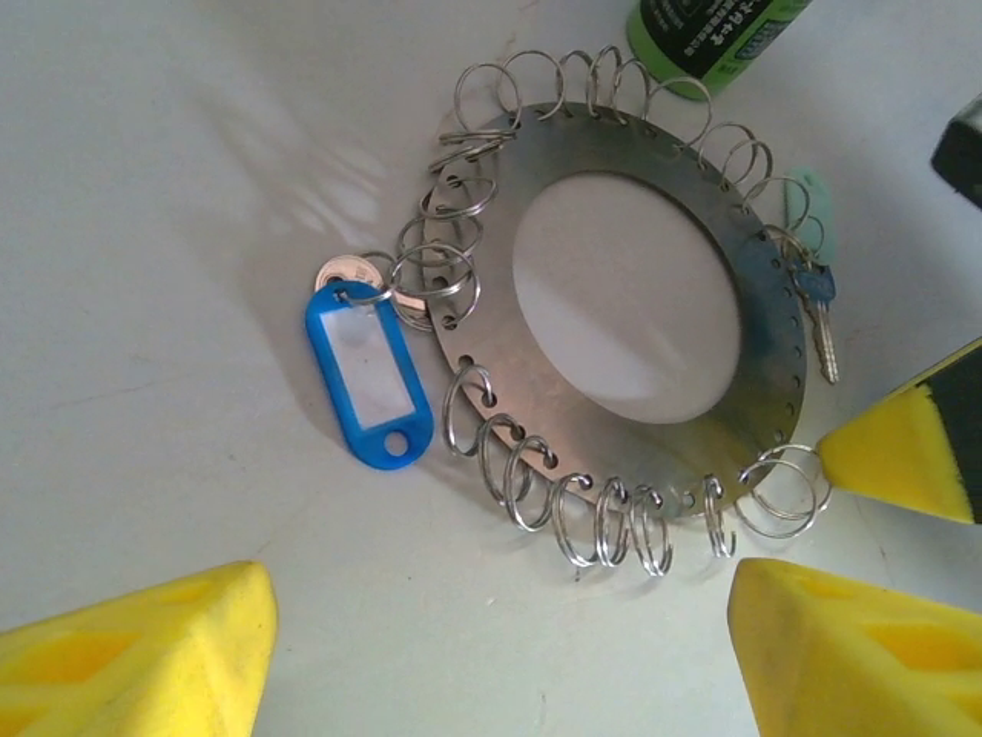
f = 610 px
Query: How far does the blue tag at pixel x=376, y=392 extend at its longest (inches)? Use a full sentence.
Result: The estimated length of the blue tag at pixel x=376, y=392 is 1.9 inches.
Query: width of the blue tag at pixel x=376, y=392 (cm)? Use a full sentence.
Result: To grasp the blue tag at pixel x=376, y=392, the gripper must open about 2.1 centimetres.
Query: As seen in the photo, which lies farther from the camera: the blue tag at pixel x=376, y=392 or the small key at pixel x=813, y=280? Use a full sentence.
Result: For the blue tag at pixel x=376, y=392 versus the small key at pixel x=813, y=280, the deeper object is the small key.
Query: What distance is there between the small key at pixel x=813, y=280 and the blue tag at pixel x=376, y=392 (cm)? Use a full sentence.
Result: Taking depth into account, the small key at pixel x=813, y=280 and the blue tag at pixel x=376, y=392 are 17.2 centimetres apart.
